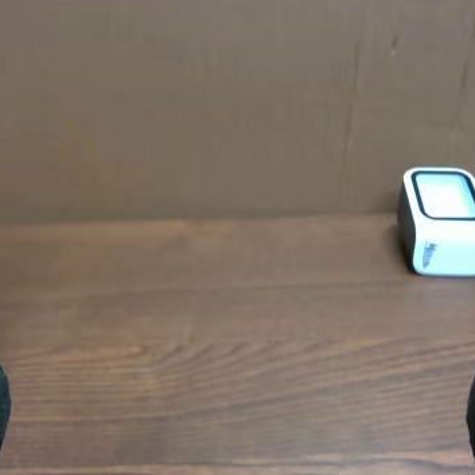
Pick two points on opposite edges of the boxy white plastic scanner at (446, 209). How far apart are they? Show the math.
Physical size ≈ 13.5 cm
Endpoints: (446, 168), (446, 275)
Size in pixels = 275 - 168 = 107 px
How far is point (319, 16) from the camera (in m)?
0.52
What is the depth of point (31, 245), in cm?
59.6
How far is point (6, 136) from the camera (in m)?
0.60
